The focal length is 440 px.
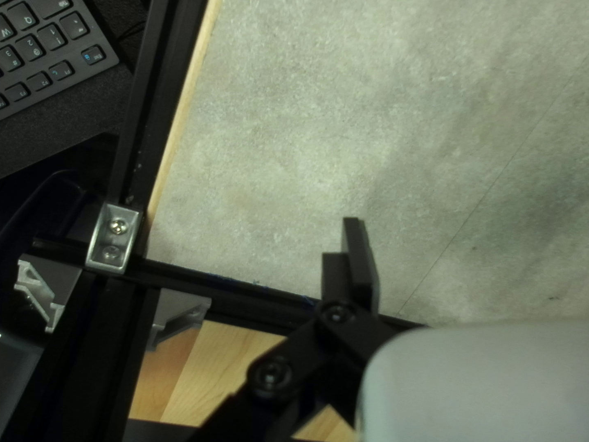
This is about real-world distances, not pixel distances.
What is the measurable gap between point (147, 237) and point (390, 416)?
0.201 meters

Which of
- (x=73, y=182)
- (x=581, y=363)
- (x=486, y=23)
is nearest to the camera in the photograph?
(x=581, y=363)

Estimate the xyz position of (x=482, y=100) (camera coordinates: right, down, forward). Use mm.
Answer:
(94, -60, 217)

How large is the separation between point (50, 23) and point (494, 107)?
0.308m

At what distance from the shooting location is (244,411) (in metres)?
0.091

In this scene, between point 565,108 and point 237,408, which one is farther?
point 565,108

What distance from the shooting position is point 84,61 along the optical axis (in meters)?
0.338

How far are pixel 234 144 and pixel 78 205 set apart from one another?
0.183 meters

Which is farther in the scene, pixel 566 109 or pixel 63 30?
pixel 63 30

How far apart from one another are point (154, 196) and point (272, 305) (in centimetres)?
9.3

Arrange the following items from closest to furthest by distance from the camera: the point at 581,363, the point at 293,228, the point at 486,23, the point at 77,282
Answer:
1. the point at 581,363
2. the point at 486,23
3. the point at 77,282
4. the point at 293,228

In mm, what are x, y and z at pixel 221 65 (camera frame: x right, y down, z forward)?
(-33, -69, 196)

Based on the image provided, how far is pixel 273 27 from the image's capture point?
0.619 feet

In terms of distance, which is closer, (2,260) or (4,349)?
(2,260)

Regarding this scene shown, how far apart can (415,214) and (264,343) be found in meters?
0.137

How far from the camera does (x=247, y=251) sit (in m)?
0.256

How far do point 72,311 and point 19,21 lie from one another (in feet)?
0.778

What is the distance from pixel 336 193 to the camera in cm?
23.9

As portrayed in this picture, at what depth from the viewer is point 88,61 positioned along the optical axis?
0.336 meters

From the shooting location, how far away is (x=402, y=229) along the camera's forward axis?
10.15 inches

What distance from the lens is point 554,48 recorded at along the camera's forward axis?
20.6 centimetres

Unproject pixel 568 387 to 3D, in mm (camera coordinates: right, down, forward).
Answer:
(43, 26, 68)

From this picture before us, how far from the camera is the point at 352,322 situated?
0.337 ft
